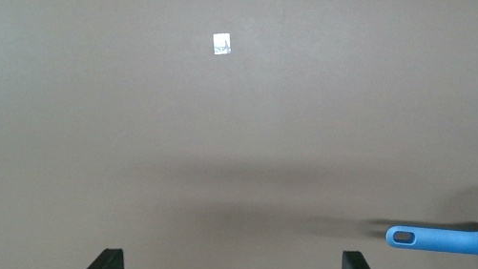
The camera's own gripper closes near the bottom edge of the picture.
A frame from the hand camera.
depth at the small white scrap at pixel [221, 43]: 55.6 centimetres
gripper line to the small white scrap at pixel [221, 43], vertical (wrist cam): 14.0 centimetres up
